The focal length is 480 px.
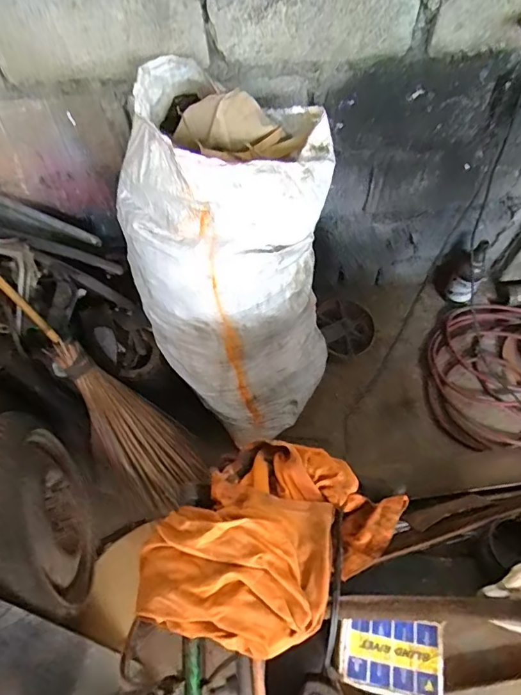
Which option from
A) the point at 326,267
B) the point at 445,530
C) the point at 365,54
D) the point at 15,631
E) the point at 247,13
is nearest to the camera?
the point at 445,530

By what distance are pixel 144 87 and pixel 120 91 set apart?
243 mm

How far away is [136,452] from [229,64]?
3.072 feet

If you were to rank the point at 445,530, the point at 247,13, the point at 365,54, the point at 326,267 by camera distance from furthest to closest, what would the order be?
the point at 326,267 → the point at 365,54 → the point at 247,13 → the point at 445,530

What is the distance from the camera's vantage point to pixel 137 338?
1210 mm

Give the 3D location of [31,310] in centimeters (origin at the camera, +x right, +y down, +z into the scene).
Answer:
(-52.2, -8.4, 108.7)

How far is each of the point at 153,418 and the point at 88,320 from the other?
0.314 m

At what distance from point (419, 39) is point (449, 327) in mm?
901

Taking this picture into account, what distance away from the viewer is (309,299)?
1132 millimetres

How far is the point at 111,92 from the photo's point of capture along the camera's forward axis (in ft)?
3.308

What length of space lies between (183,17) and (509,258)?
1244 millimetres

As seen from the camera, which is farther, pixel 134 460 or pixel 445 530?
pixel 134 460

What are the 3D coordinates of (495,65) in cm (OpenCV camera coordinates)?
(51.2, -61.5, 104.0)

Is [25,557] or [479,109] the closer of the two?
[25,557]

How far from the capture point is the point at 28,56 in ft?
3.114

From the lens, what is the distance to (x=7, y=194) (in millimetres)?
1245

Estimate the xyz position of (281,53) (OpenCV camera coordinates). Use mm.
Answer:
(42, -590, 956)

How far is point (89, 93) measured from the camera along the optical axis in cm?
100.7

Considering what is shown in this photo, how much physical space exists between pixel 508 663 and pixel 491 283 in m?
1.341

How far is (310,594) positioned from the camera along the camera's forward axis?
0.525m

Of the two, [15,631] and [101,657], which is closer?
[15,631]

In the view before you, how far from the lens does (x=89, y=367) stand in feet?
3.703

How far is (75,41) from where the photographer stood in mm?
916
